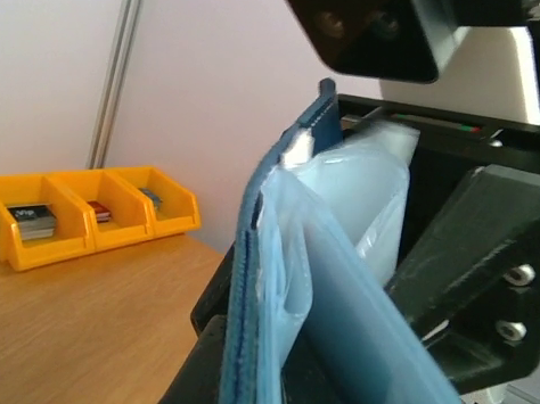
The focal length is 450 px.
Question: How far does pixel column 16, row 2 lie from the point of view of this shot (m)?
Answer: It's 0.648 meters away.

Question: Which object, pixel column 173, row 224 or pixel column 435, row 310, has more distance to the camera?
Answer: Pixel column 173, row 224 lies farther out.

Question: Next: pixel column 426, row 58 or pixel column 293, row 116, which is closer to the camera?
Answer: I'd say pixel column 426, row 58.

Question: How much distance lies between pixel column 26, row 322 and pixel column 173, row 224, point to point (m)?
Answer: Around 0.323 meters.

Question: Is pixel column 26, row 322 farther from the camera than pixel column 395, row 364, or is it the other way around?
Answer: Pixel column 26, row 322, I'd say.

